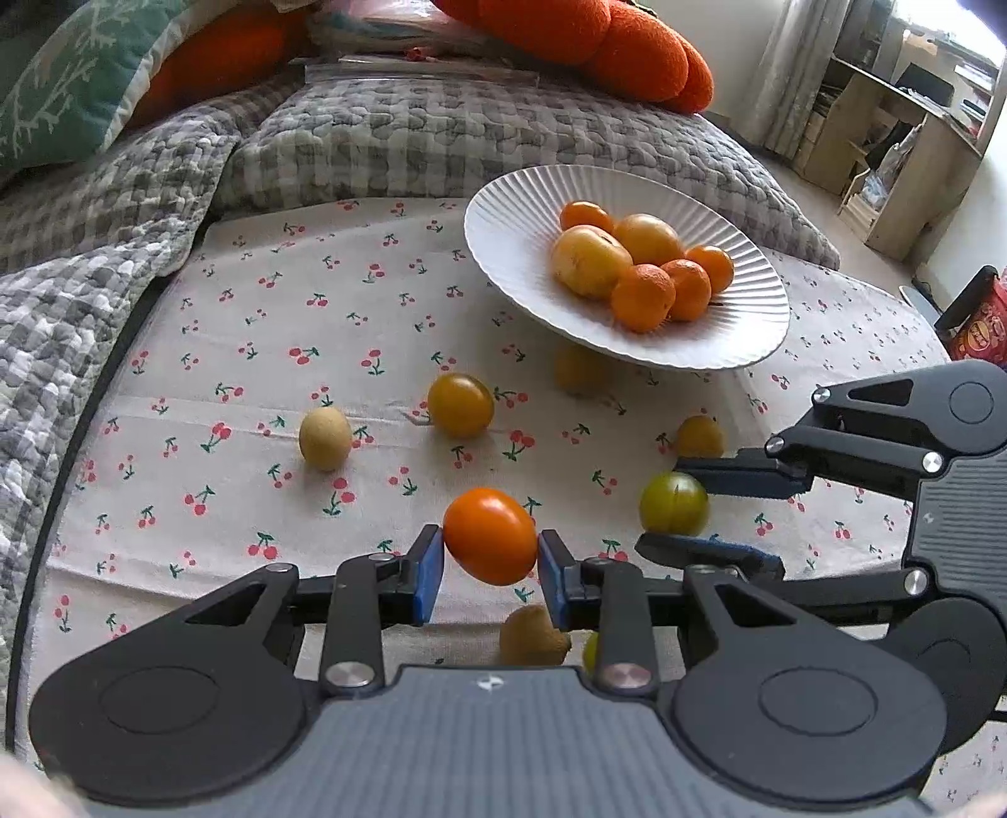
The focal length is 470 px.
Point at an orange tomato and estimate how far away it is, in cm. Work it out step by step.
Location: (491, 535)
Opposite edges: (454, 500), (528, 574)
Apparent size = √((528 − 454)² + (574 − 500)²) = 105 px
Physical size ≈ 3.5 cm
Depth = focal length × physical size ÷ apparent size = 470 × 3.5 ÷ 105 = 15.7 cm
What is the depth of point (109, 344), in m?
0.20
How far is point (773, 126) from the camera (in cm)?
157.4
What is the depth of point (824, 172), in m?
1.59
